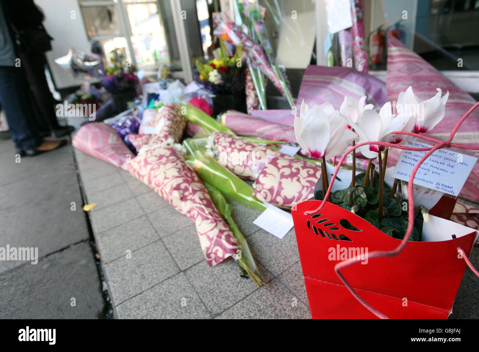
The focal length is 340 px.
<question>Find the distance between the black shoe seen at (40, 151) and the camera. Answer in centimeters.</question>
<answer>204.8</answer>
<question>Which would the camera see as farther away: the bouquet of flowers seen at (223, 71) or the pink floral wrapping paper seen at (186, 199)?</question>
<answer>bouquet of flowers</answer>
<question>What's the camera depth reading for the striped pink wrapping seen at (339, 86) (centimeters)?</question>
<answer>114.9</answer>
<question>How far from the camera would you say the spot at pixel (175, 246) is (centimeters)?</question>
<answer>93.6</answer>
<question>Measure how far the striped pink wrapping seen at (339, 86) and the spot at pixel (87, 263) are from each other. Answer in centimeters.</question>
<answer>97.1</answer>
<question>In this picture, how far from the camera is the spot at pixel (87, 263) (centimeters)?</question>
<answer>100.3</answer>
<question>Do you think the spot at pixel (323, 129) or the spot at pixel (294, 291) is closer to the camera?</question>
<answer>spot at pixel (323, 129)</answer>
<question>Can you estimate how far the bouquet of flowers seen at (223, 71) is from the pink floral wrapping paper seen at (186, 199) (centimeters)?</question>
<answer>76.8</answer>
